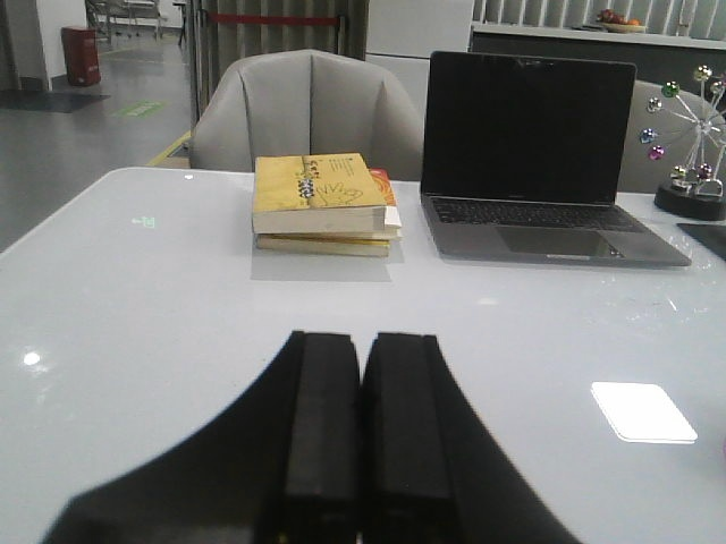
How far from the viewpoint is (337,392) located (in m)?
0.094

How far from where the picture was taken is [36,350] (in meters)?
0.443

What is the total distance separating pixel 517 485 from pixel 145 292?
0.518 meters

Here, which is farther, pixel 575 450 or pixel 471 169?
pixel 471 169

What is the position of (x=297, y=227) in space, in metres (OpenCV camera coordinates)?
(-0.071, -0.021, 0.599)

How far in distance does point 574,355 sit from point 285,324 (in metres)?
0.255

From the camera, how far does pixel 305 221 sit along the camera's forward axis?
59.8 centimetres

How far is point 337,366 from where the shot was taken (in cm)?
10.3

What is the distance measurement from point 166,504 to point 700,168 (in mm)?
989

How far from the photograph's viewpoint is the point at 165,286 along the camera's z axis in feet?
1.810

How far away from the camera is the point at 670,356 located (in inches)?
19.37

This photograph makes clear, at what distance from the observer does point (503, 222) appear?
74.5 cm

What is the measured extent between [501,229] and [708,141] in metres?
0.397

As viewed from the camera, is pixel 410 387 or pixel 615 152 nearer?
pixel 410 387

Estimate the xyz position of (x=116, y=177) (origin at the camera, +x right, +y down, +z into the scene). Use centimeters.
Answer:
(-36.8, -10.3, 83.3)

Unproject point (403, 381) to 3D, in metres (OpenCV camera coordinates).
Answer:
(0.007, 0.023, 0.096)

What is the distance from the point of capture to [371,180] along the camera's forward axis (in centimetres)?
67.9

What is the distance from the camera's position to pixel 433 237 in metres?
0.691

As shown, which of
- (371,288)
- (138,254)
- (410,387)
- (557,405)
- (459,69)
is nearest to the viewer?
(410,387)

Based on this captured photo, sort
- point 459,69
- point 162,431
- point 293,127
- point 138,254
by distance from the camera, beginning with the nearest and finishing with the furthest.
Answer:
1. point 162,431
2. point 138,254
3. point 459,69
4. point 293,127

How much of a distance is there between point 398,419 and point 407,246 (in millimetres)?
595

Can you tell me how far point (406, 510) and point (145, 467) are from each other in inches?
1.28

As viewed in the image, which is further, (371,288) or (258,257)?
(258,257)
